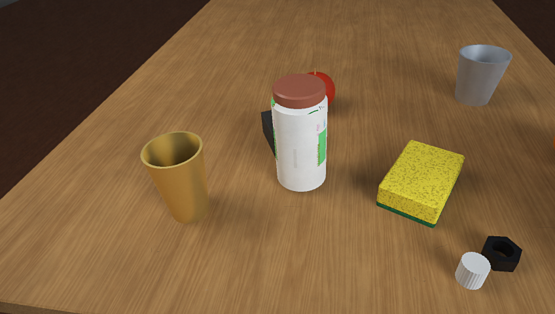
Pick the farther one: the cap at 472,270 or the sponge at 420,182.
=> the sponge
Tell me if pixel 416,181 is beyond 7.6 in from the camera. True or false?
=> true
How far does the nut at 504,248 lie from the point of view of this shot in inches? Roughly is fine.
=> 15 in
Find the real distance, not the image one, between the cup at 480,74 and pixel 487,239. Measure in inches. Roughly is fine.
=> 12 in
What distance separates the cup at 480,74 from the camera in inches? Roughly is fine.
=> 22 in
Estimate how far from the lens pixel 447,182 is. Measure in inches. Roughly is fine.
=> 17 in
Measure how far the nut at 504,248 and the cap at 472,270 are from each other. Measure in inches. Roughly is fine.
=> 3 in
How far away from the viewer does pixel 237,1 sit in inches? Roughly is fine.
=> 47 in
